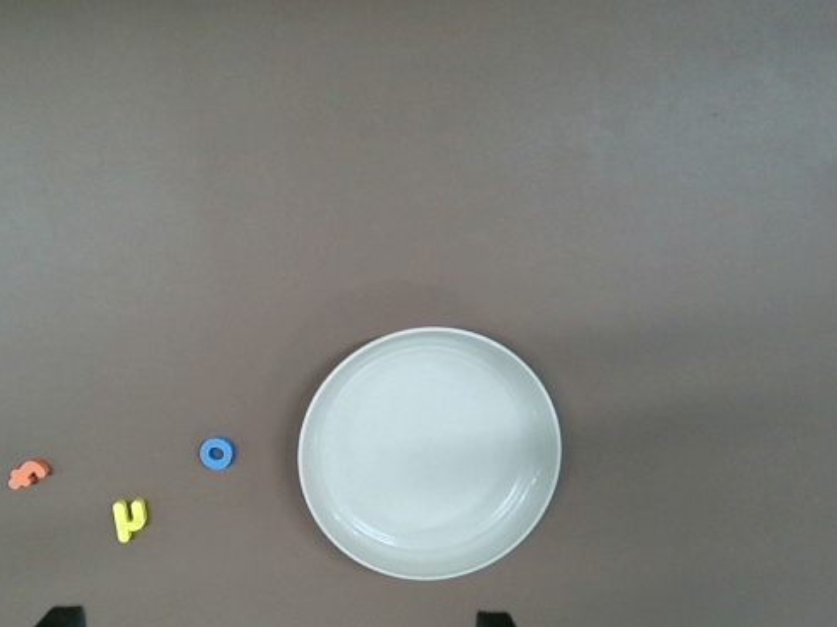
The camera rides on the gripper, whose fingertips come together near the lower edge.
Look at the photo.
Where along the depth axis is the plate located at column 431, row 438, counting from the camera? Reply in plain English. That's 515mm.
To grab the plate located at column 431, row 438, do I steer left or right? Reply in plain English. Right, judging by the image.
